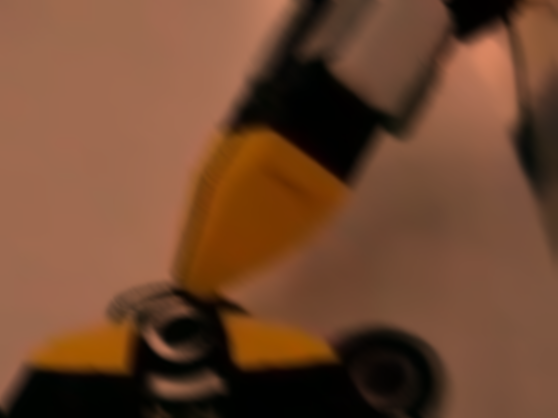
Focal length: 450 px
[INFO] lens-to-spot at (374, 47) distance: 0.100 meters
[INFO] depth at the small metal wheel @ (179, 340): 0.128 meters
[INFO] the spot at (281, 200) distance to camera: 0.110 meters
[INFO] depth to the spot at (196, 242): 0.114 meters
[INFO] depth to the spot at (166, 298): 0.138 meters
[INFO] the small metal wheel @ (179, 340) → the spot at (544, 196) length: 0.218 meters
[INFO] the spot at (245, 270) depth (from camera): 0.118 meters
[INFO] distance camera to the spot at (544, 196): 0.235 meters
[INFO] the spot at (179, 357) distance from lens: 0.123 meters
